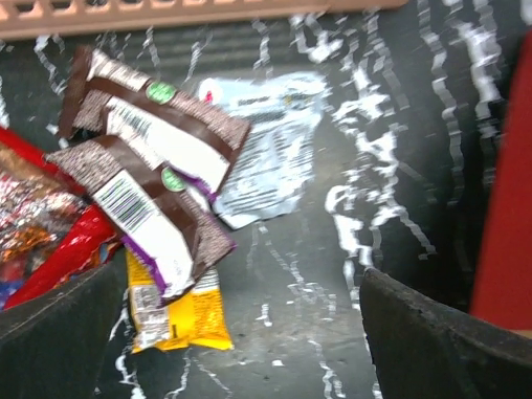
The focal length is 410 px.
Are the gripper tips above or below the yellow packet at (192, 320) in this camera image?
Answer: above
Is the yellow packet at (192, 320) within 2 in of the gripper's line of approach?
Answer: no
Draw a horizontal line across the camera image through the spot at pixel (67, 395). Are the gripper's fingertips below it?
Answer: no
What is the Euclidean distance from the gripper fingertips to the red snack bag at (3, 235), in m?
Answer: 0.143 m
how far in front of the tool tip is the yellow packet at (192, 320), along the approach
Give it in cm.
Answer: 3.7 cm
